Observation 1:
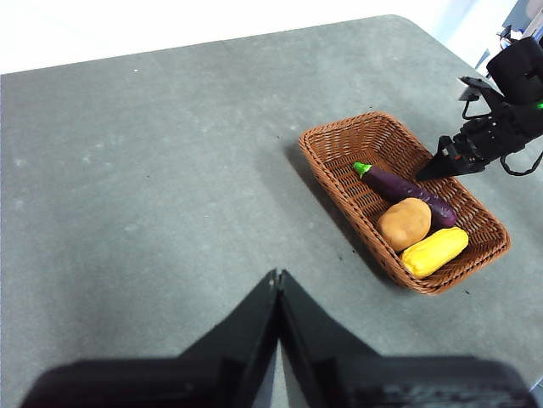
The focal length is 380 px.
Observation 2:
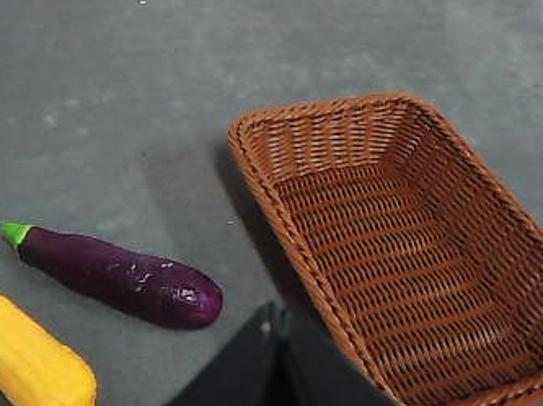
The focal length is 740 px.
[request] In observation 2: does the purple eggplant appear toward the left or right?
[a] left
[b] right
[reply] [a] left
